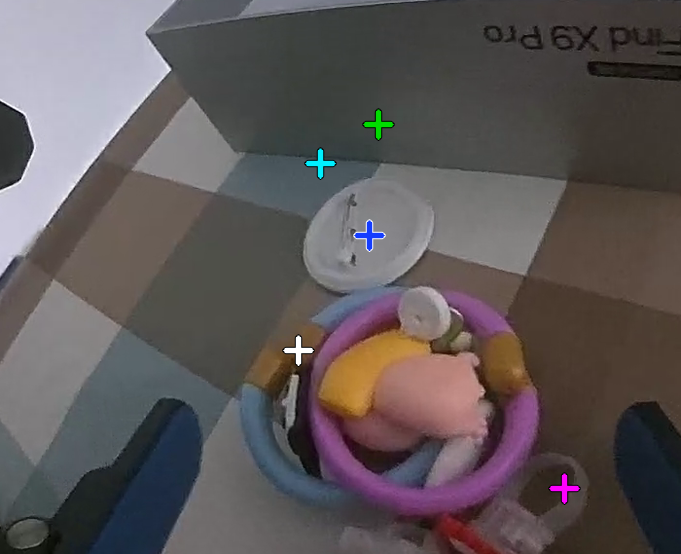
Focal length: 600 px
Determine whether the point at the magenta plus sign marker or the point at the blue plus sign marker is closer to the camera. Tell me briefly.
the point at the magenta plus sign marker
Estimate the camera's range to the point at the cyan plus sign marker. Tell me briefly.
I'd estimate 210 millimetres.
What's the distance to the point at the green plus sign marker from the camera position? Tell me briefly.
Estimated at 179 millimetres.
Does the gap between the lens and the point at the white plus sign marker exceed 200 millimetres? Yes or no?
No.
